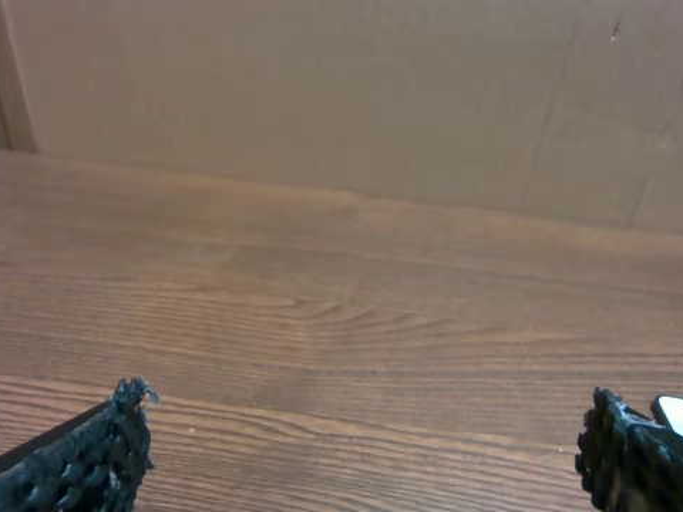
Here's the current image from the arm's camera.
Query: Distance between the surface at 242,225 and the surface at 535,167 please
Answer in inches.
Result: 14.6 in
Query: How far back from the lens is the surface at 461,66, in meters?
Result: 0.534 m
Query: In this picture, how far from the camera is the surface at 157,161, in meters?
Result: 0.646 m
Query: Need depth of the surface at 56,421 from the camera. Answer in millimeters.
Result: 289 mm
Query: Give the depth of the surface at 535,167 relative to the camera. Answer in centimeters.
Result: 57.7 cm
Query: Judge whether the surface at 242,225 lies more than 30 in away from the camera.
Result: Nope
